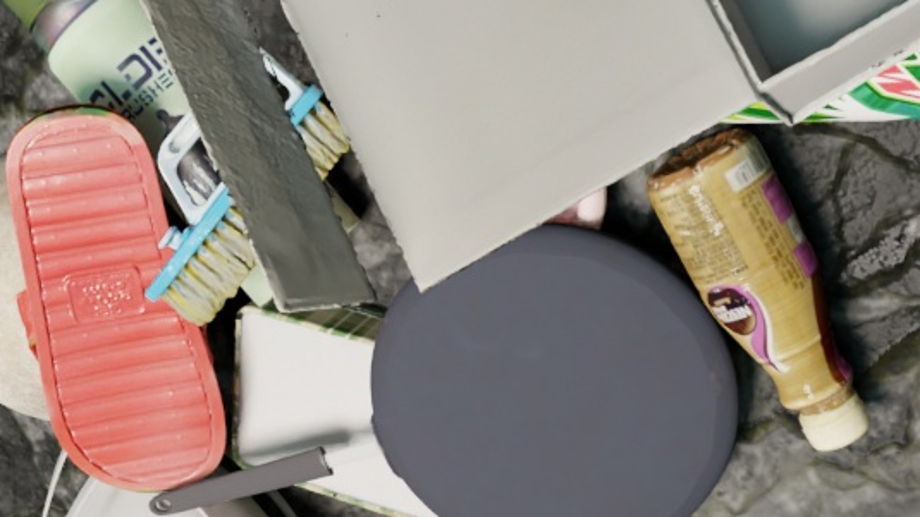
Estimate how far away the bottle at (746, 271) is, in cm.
78.4
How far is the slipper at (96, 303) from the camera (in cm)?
88.4
